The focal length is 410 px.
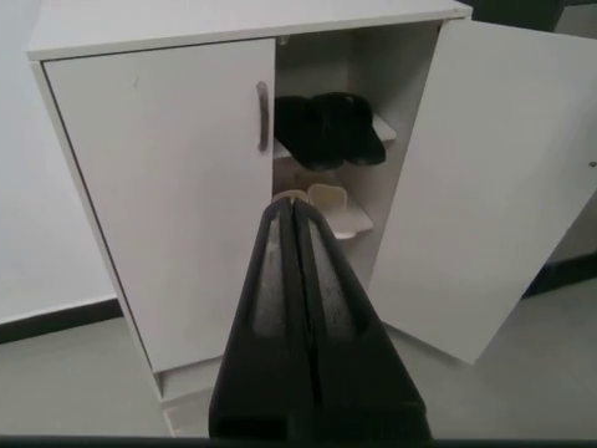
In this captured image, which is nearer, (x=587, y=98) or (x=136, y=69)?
(x=136, y=69)

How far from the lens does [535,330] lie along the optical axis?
109.5cm

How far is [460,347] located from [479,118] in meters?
0.461

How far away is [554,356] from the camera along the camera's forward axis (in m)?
1.049

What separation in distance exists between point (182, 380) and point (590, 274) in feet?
3.767

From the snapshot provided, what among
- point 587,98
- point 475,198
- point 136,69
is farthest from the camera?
point 475,198

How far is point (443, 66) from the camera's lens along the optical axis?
54.2 cm

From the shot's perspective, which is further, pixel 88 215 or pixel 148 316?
pixel 148 316

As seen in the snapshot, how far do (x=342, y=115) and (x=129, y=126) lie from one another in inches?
14.10

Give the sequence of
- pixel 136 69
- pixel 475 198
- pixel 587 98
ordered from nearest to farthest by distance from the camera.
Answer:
pixel 136 69
pixel 587 98
pixel 475 198

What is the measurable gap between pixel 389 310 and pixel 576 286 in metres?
0.685

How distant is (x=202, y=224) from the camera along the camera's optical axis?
550 mm

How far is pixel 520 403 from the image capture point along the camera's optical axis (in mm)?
947

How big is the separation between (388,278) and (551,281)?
628 mm

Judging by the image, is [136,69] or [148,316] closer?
[136,69]

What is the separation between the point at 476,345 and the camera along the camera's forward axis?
789 millimetres

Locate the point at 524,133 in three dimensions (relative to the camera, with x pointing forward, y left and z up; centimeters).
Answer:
(54.7, -28.4, 11.4)

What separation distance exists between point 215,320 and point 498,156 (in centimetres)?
50.6

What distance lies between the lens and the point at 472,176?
2.008ft

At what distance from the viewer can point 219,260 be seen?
610mm

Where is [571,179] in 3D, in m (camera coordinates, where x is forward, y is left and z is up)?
(0.555, -0.346, 0.056)

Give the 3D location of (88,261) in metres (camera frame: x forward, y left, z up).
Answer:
(0.855, 0.461, -0.083)

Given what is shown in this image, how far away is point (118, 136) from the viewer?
42.2 centimetres
